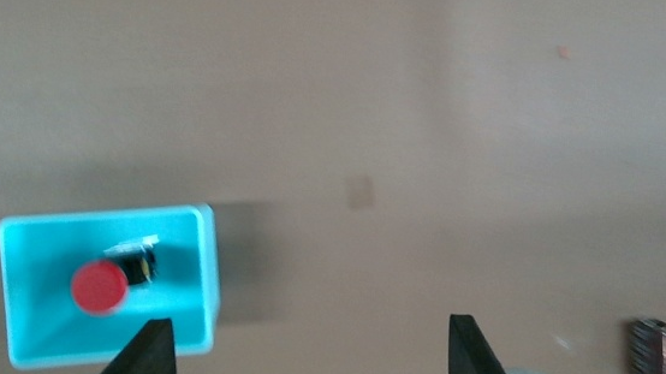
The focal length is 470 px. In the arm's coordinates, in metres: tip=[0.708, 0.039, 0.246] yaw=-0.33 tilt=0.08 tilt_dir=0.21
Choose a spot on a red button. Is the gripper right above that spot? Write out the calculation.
Red button: at (100, 288)
Spot straight below the gripper: (313, 208)
Gap right in the image ≈ -0.154 m
Gap up in the image ≈ -0.040 m
Image right, in the arm's axes = (cos(yaw), sin(yaw)) = (cos(-0.33), sin(-0.33)) = (0.946, -0.324)
Image up, in the arm's axes = (-sin(yaw), cos(yaw)) = (0.324, 0.946)
Move = gap right × image right + gap up × image up = -0.154 × (0.946, -0.324) + (-0.040) × (0.324, 0.946) = (-0.159, 0.012) m
Target = tip + move = (0.708, 0.039) + (-0.159, 0.012) = (0.549, 0.051) m
Distance to move = √((-0.159)² + 0.012²) = 0.159 m
Lined up (within 0.02 m)? 0.159 ≥ 0.02, so no
